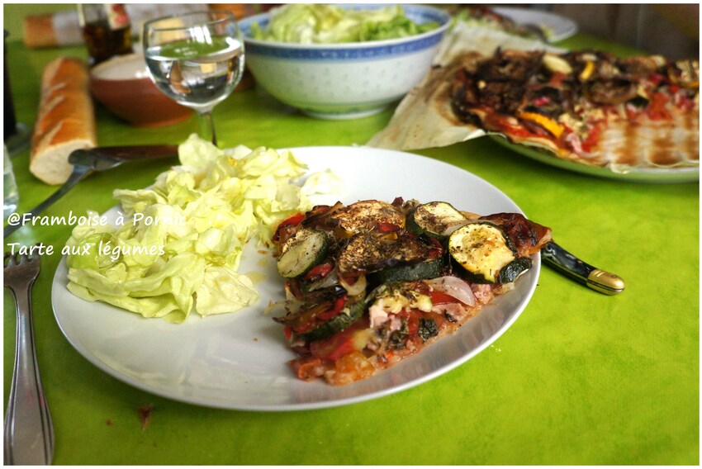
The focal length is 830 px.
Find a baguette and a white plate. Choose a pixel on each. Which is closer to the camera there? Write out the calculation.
Baguette: pixel (62, 120), depth ≈ 78.2 cm
White plate: pixel (256, 338), depth ≈ 52.9 cm
Depths: 52.9 < 78.2
Closer: white plate
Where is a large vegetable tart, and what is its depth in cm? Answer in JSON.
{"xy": [390, 280], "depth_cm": 52.0}
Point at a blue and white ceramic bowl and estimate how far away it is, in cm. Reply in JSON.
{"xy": [343, 67], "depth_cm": 78.1}
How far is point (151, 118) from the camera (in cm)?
85.0
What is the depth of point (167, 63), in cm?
69.2
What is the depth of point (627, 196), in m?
0.69
